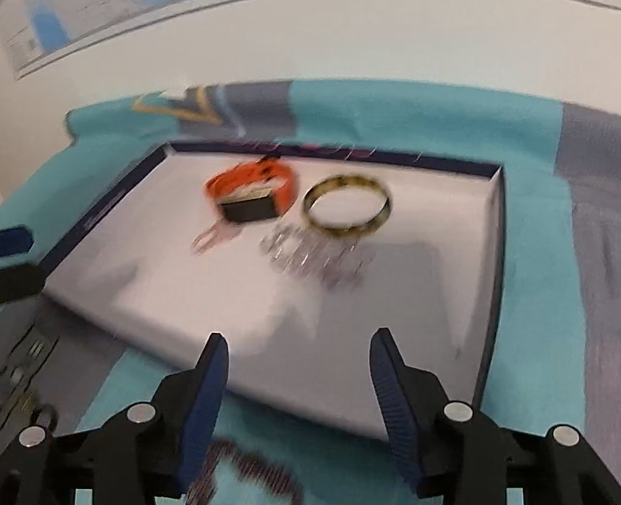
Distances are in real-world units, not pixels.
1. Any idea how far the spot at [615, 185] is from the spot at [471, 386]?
About 24.4 centimeters.
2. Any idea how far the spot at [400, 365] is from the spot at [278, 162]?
About 22.4 centimeters.
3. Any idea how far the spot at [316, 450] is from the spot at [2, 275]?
About 16.8 centimeters.
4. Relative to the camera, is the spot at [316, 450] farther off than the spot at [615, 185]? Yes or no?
No.
